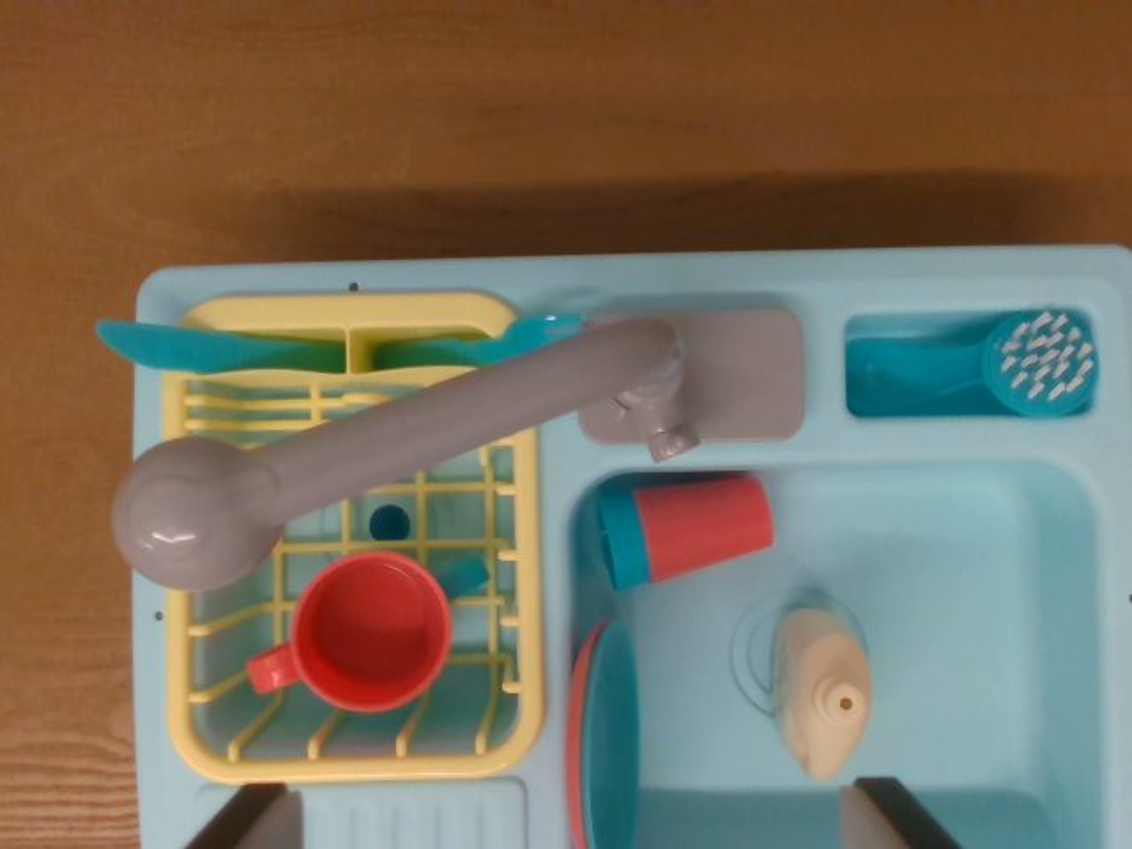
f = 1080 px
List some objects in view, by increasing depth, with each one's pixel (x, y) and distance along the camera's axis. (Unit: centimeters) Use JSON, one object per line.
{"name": "gray toy faucet", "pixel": [191, 513], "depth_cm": 21.9}
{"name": "beige toy bottle", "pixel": [821, 671], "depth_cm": 38.9}
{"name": "teal toy knife", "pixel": [158, 347], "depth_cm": 39.0}
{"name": "blue scrub brush", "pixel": [1035, 365], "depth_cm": 40.3}
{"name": "red toy cup", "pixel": [653, 533], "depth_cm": 43.5}
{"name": "red toy cup", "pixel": [372, 630], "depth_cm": 43.8}
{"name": "yellow dish rack", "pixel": [487, 708], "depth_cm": 44.2}
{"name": "blue toy sink", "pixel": [980, 559], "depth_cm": 47.2}

